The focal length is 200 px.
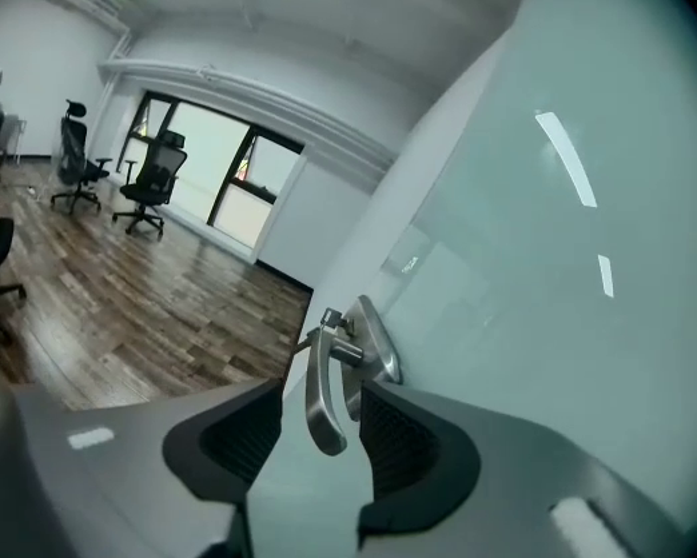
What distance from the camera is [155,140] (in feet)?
4.444

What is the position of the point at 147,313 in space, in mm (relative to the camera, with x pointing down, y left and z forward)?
(234, 1344, 961)

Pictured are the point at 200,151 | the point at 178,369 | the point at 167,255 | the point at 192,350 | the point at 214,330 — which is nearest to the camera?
the point at 178,369

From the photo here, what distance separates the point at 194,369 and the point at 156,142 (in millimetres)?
2421

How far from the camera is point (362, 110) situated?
1.909 m

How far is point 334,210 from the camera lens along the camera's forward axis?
2348 mm

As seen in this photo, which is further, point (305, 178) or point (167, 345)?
point (305, 178)

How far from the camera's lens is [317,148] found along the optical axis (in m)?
2.100

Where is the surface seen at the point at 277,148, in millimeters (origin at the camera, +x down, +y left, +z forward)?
(-1702, 883, 2242)

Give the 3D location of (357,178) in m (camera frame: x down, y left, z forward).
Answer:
(-1.181, -0.122, 2.239)

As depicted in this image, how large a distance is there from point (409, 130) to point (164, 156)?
278.4 cm

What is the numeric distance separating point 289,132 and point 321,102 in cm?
52.0

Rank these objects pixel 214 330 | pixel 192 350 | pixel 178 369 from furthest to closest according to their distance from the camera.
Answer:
pixel 214 330, pixel 192 350, pixel 178 369

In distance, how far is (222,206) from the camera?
238.7cm

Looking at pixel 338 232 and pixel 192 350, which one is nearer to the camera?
pixel 192 350

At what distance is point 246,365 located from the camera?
1196mm

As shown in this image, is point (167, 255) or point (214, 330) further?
point (167, 255)

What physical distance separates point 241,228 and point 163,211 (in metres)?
1.183

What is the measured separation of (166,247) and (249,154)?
5.273 feet

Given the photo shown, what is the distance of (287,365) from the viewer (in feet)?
4.699

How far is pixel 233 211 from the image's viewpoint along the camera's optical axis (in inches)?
95.85

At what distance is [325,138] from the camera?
2005 millimetres

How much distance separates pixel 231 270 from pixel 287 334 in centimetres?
103.5
